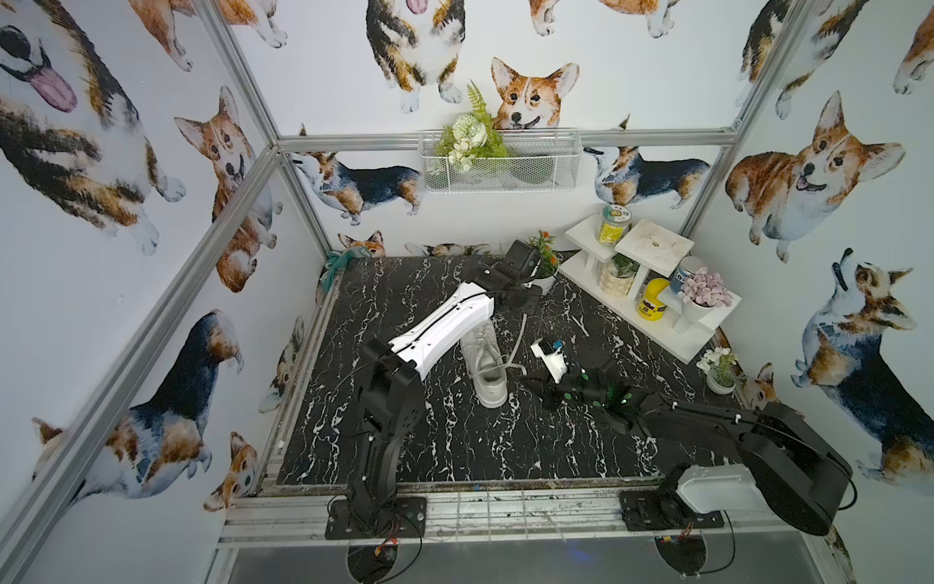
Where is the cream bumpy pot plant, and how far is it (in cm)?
(616, 278), 105.5 cm
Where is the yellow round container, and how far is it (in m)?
(649, 308), 1.009 m
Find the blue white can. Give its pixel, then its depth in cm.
(687, 267), 87.0 cm
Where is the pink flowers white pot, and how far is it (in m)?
(705, 290), 0.804 m
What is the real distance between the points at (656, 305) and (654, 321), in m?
0.060
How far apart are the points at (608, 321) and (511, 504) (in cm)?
55.8
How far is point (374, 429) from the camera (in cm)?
55.1
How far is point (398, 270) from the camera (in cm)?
120.8
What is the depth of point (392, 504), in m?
0.675
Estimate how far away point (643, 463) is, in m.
0.823
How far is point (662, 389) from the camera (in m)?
0.937
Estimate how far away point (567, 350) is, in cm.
101.1
